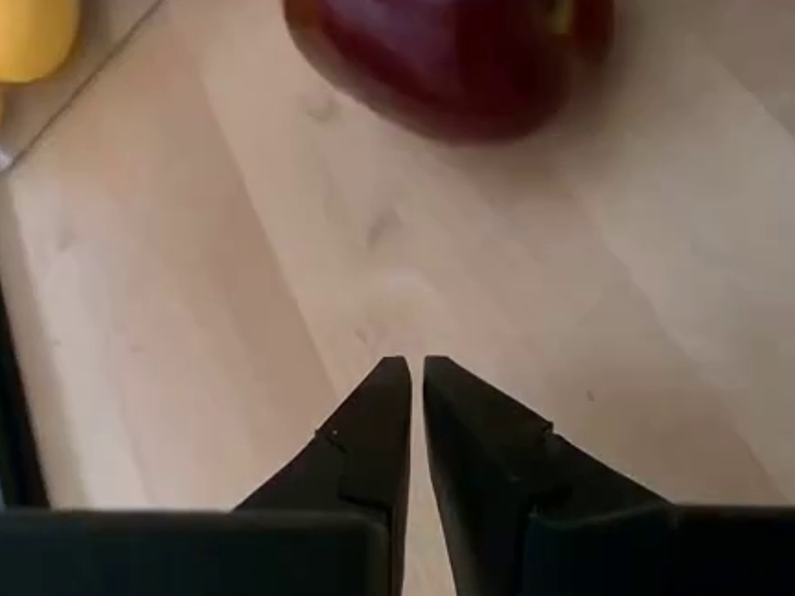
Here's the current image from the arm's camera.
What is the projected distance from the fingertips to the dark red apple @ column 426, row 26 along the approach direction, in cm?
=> 4cm
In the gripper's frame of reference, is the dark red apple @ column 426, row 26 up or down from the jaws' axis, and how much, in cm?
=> Up: 6cm
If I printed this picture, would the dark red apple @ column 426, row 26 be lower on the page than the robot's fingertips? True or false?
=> False
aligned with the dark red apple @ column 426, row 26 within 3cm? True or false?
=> False
